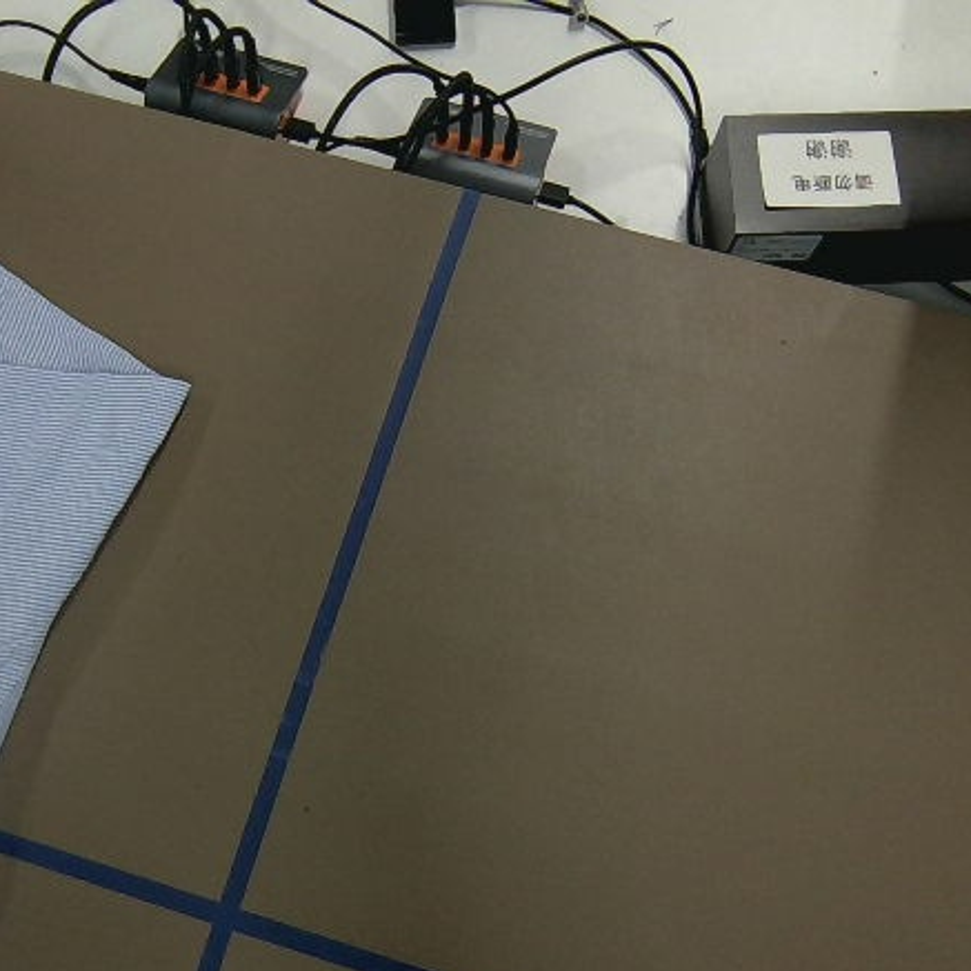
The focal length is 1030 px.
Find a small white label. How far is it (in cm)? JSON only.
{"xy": [845, 167], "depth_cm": 60.9}
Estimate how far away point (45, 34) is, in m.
0.722
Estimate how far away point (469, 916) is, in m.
0.481
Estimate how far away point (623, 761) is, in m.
0.497
